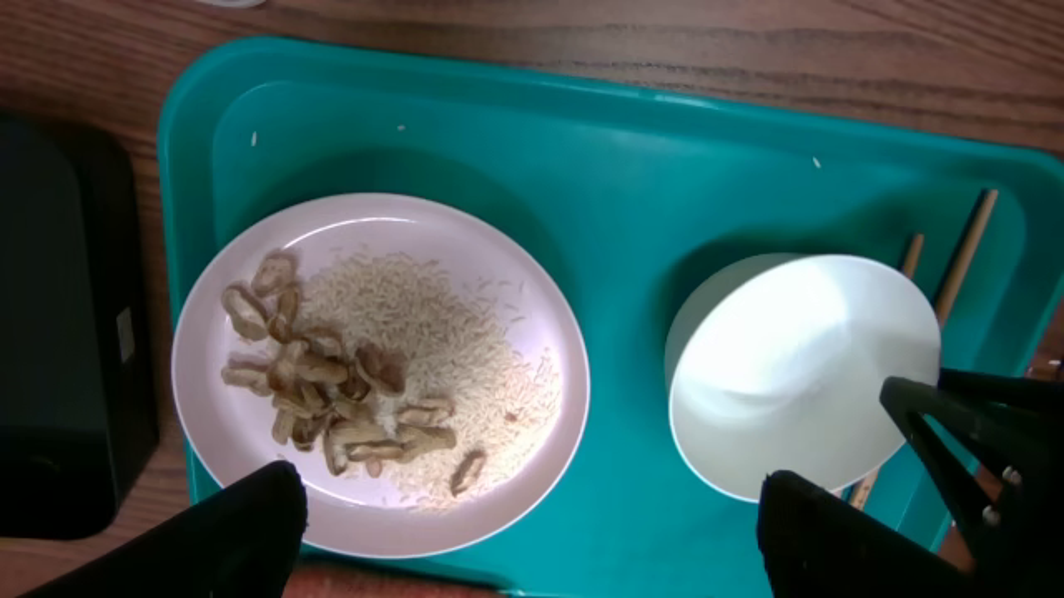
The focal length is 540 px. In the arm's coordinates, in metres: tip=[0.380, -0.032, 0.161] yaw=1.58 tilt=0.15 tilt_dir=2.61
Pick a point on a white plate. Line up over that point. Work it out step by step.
White plate: at (334, 226)
Spot straight below the gripper: (504, 263)
Error right in the picture ≈ -0.074 m
Error up in the picture ≈ 0.017 m
Picture right, in the arm's axes = (cos(yaw), sin(yaw)) = (cos(1.58), sin(1.58)) = (-0.009, 1.000)
Picture up, in the arm's axes = (-sin(yaw), cos(yaw)) = (-1.000, -0.009)
Move = error right · picture right + error up · picture up = -0.074 · (-0.009, 1.000) + 0.017 · (-1.000, -0.009) = (-0.016, -0.074) m
Target = tip + move = (0.380, -0.032) + (-0.016, -0.074) = (0.364, -0.106) m
Length of the move = √((-0.016)² + (-0.074)²) = 0.076 m
Lined up already (within 0.02 m)? 0.076 ≥ 0.02, so no
